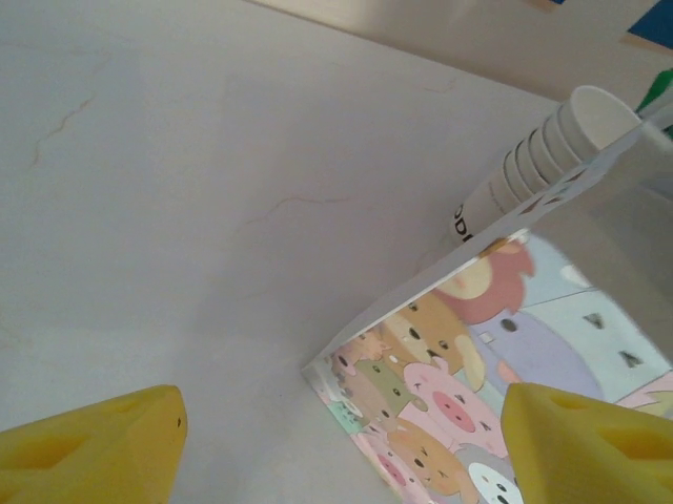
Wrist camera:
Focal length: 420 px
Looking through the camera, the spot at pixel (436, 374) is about 19.1 cm away.
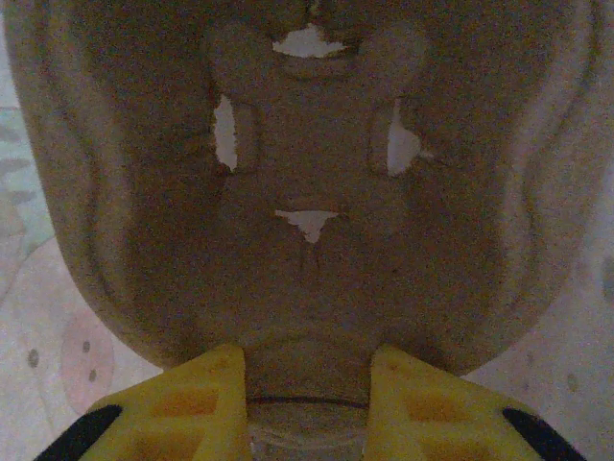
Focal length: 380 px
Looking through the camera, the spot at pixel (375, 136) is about 10.1 cm away.
